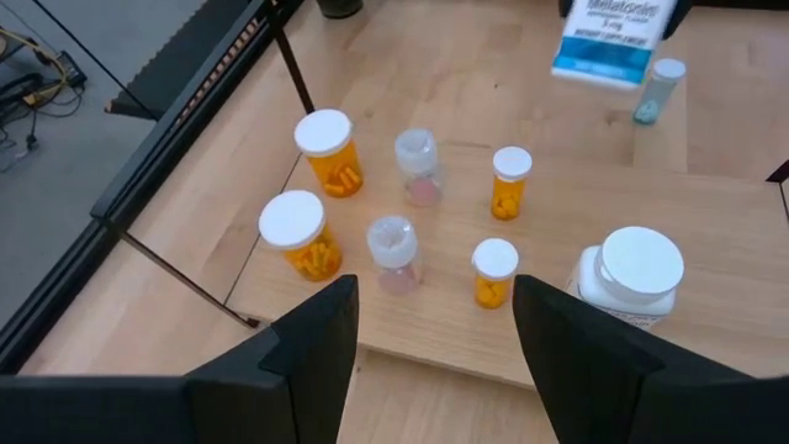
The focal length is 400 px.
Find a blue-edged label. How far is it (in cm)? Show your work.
Position in the image: (600, 59)
Endpoints: (559, 50), (647, 67)
Span in pixels = sqrt((647 - 559)^2 + (67 - 50)^2) = 90 px
Physical span: about 4.5 cm
Depth = focal length * physical span / span in pixels = 400 * 4.5 / 90 = 20.0 cm
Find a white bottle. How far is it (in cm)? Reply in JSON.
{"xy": [629, 271], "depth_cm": 20.3}
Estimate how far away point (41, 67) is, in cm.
214.1
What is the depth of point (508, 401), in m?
0.295
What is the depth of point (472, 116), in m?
0.451
